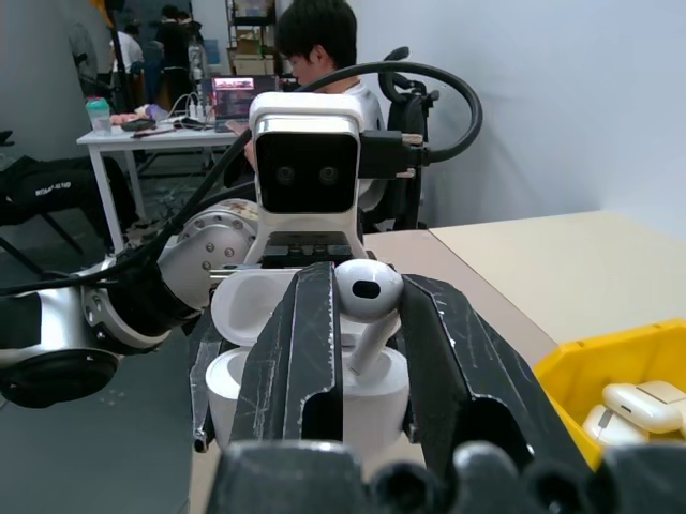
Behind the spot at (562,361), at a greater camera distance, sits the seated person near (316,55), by 78.2 centimetres.
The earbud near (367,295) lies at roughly 9.7 centimetres from the camera.
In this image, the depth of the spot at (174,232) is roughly 24.4 centimetres.
